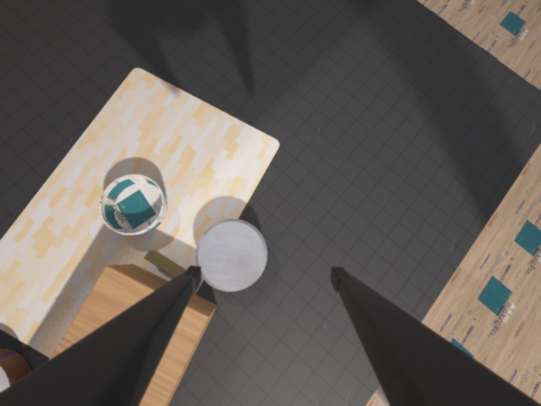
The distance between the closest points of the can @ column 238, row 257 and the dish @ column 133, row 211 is 2.2 inches.
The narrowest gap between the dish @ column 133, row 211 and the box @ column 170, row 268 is 0.9 inches.
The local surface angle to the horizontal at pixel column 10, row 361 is 90°.
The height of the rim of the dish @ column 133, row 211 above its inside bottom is 1.0 inches.
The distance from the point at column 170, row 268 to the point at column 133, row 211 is 3.8 inches.
